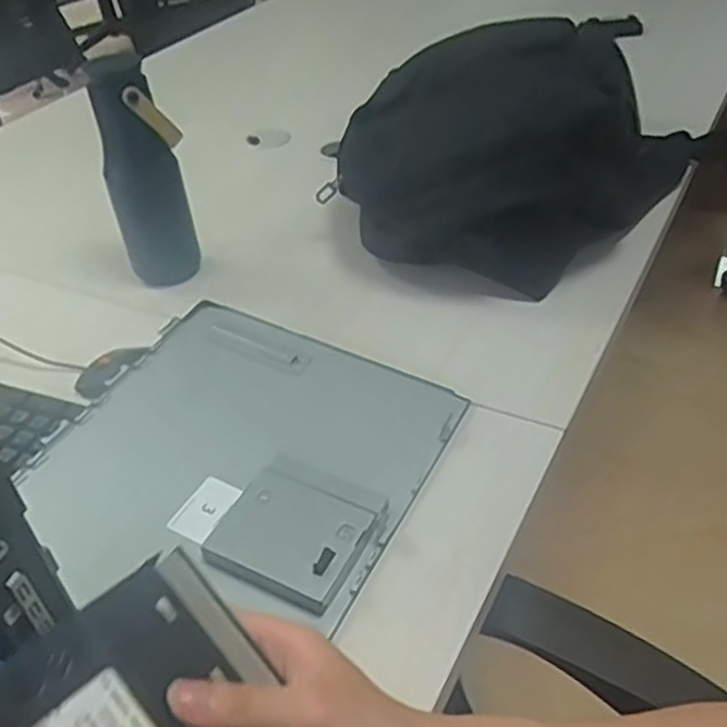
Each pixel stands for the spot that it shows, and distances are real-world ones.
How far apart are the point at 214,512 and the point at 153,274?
34.3 centimetres

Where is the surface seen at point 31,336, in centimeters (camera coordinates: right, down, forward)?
(-34.8, -2.9, 82.3)

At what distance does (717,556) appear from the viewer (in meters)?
1.461

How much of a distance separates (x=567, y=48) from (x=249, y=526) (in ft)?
1.873

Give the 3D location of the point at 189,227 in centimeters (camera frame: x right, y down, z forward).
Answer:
(-17.9, -14.0, 80.1)

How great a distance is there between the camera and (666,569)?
4.810ft

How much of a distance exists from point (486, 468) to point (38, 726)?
350 millimetres

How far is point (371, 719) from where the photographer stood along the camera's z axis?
1.201 feet

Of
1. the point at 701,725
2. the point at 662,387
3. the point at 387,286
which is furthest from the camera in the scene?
the point at 662,387

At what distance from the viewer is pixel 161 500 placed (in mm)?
592

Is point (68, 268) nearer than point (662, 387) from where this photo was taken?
Yes

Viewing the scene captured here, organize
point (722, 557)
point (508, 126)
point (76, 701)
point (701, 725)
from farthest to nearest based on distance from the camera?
1. point (722, 557)
2. point (508, 126)
3. point (701, 725)
4. point (76, 701)

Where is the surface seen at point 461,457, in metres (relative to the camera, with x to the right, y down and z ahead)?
(0.075, 0.072, 0.588)

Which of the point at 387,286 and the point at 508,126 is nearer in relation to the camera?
the point at 508,126

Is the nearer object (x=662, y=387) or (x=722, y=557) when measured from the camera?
(x=722, y=557)

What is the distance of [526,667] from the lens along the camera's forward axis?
621mm

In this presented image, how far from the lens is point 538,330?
0.744 meters

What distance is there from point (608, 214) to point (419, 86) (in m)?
0.243

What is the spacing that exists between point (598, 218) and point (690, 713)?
0.470 meters

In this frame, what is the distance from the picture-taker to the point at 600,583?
1482 millimetres

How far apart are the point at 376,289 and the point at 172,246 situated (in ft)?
0.697

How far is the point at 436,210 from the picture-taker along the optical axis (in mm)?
724

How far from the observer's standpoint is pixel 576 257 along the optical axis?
2.450 feet
